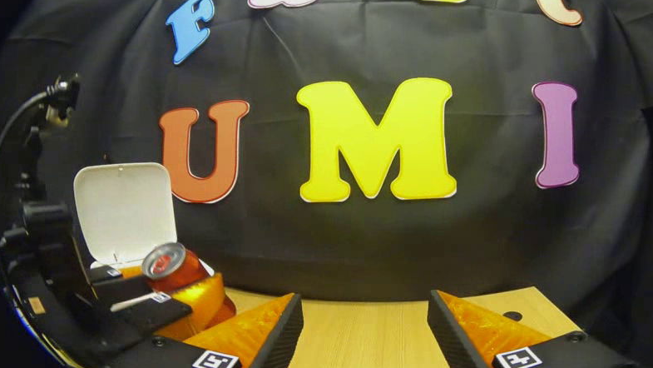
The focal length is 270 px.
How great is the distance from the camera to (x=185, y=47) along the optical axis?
0.736 meters

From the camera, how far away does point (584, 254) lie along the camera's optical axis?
50.4 centimetres

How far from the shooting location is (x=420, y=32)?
1.862ft

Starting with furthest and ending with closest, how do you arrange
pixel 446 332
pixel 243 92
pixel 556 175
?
pixel 243 92 → pixel 556 175 → pixel 446 332

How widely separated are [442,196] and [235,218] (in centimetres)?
54.2

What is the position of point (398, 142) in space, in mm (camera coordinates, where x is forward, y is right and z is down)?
(600, 166, -110)

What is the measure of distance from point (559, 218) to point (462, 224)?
0.311 meters

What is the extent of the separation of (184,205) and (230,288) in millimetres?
335

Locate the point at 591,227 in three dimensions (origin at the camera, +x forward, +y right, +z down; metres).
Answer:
(0.484, 0.770, 0.159)

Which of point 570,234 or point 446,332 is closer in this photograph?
point 446,332

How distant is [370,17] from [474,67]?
0.326 m

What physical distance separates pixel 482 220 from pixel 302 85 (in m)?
0.603

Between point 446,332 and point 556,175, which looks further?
point 556,175

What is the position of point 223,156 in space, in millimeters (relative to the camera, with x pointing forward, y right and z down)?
(702, -290, -82)

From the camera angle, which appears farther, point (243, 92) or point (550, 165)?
point (243, 92)

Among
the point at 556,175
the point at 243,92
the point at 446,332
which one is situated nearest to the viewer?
the point at 446,332

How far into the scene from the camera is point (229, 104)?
0.695 meters

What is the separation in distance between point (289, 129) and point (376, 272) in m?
0.477

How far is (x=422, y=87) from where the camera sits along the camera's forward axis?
1.880ft

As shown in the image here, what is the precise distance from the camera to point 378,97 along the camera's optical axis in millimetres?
608

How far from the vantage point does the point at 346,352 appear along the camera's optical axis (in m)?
0.482

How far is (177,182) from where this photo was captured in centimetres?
74.5

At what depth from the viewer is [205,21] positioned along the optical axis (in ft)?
2.341
